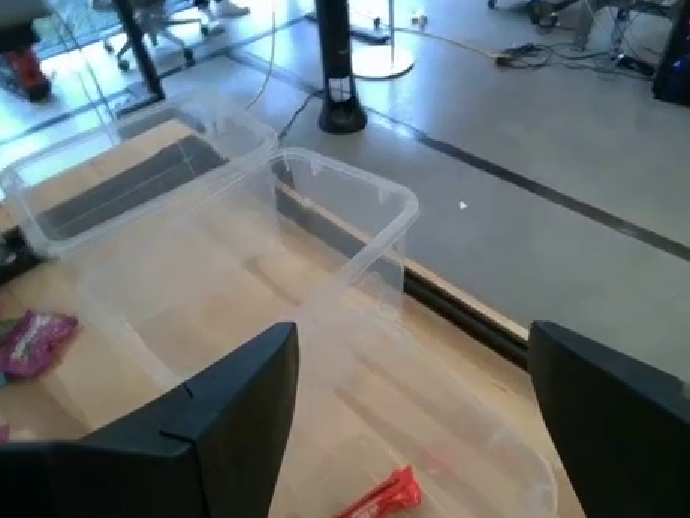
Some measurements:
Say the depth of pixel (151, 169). The camera is 0.728 metres from pixel (151, 169).
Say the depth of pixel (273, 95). The camera is 2.770 metres from pixel (273, 95).
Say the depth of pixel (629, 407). The camera is 0.069 metres from pixel (629, 407).
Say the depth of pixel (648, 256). The camera is 1.748 metres from pixel (648, 256).
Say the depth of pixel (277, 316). The camera is 0.547 metres from pixel (277, 316).
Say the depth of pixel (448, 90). The camera is 2.709 metres from pixel (448, 90).
